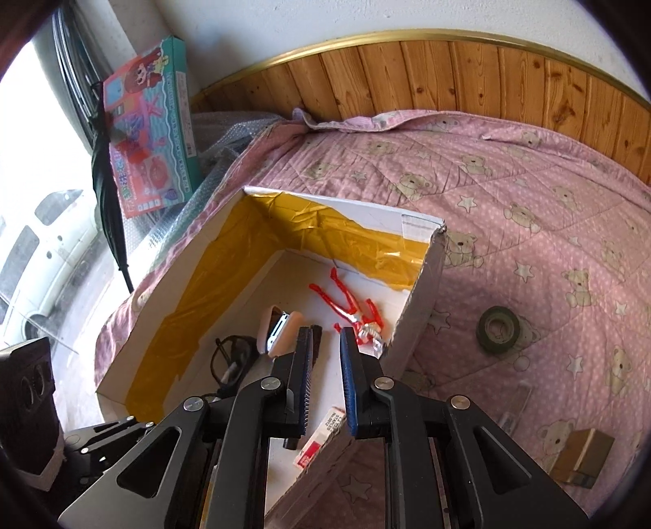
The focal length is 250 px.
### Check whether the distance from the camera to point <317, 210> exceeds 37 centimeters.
no

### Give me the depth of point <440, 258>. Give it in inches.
6.4 inches

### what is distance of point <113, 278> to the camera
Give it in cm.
52.4 centimeters

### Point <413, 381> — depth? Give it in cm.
20.8 centimeters

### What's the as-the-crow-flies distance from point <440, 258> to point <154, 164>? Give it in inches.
27.0 inches

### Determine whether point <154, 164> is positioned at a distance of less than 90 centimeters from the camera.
yes

